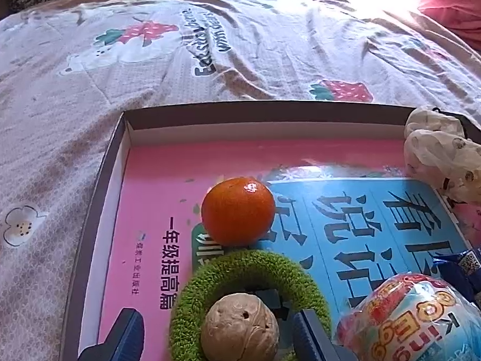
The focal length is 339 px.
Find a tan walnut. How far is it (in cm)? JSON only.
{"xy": [239, 341], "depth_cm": 12.3}
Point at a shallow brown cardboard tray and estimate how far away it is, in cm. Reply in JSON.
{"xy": [96, 204], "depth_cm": 17.5}
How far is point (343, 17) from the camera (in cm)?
46.4
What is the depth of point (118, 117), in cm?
26.5
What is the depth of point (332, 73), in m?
0.34
